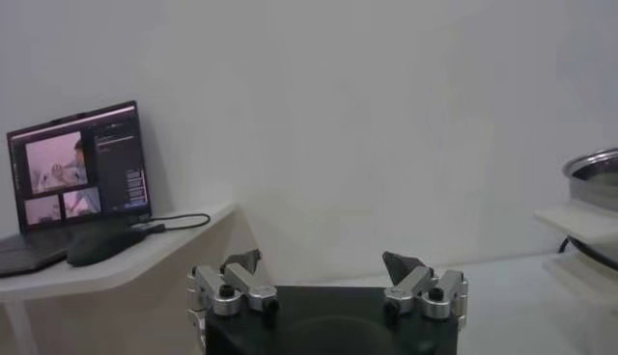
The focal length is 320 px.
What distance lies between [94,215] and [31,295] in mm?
377

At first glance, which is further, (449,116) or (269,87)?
(269,87)

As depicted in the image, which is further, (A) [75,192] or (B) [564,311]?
(A) [75,192]

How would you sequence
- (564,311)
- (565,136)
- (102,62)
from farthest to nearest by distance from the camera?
1. (102,62)
2. (565,136)
3. (564,311)

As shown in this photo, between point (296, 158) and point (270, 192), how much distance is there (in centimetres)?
9.3

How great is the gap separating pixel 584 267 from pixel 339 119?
0.44 metres

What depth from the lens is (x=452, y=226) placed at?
2.019 feet

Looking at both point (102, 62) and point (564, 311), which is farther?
point (102, 62)

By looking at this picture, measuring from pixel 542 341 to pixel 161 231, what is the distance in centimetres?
55.5

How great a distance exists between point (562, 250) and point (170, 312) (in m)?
0.85

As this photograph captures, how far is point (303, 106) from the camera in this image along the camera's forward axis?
2.108 ft

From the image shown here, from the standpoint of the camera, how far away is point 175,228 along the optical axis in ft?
1.70

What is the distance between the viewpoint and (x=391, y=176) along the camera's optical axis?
2.053 feet

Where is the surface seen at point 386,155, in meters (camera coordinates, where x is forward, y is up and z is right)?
(0.623, 0.053, 0.152)

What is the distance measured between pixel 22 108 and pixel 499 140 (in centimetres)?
108.3

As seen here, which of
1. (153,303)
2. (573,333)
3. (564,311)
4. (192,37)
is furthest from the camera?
(153,303)

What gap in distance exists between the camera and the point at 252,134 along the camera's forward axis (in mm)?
672

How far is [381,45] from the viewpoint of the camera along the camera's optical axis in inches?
23.56

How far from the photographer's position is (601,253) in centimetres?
28.2

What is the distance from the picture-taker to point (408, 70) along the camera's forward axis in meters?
0.59

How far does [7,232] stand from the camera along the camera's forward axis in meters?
0.82

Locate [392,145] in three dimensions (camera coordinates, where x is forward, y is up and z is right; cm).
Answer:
(61.8, 7.3, 16.2)

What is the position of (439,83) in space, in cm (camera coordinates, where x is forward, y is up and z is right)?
(58.7, 18.4, 24.2)
